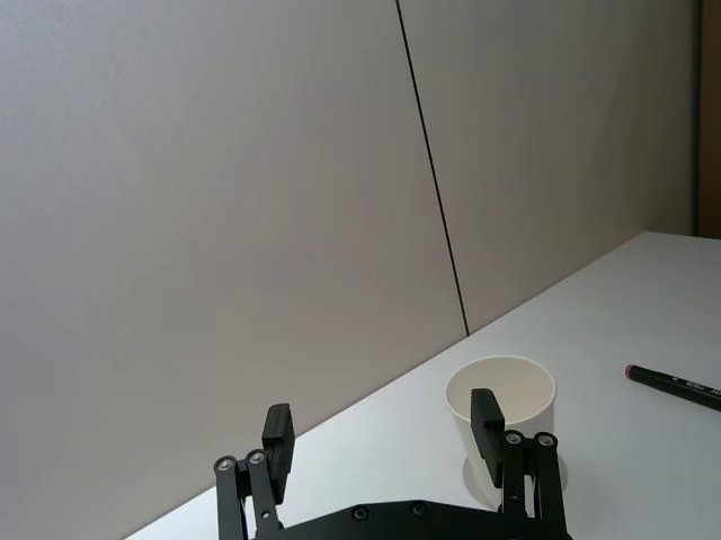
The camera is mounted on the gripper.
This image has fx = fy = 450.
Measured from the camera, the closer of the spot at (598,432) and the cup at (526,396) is the cup at (526,396).
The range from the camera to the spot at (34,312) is 15.9 inches.
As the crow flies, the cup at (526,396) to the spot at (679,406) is 8.6 inches.
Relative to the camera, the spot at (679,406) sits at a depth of 18.6 inches.
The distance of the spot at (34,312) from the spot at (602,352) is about 25.4 inches.
